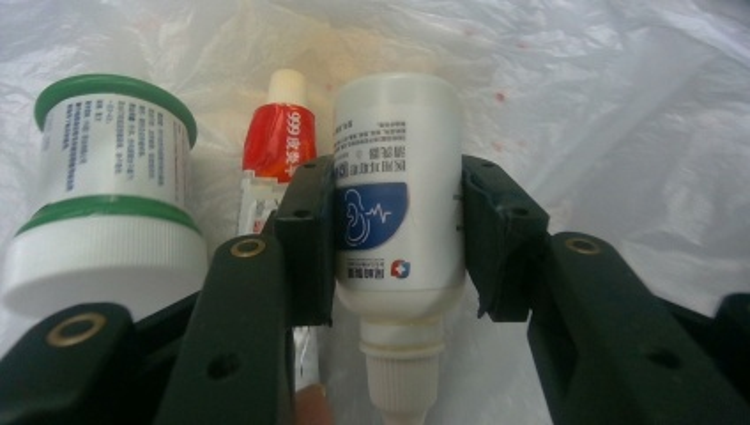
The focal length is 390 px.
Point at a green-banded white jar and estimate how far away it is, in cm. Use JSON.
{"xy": [108, 177], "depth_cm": 8.8}
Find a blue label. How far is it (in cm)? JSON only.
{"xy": [375, 215], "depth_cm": 8.5}
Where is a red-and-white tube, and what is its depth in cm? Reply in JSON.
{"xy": [285, 144], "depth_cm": 12.1}
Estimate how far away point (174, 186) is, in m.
0.099
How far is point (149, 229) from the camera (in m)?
0.086
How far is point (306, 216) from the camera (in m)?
0.075
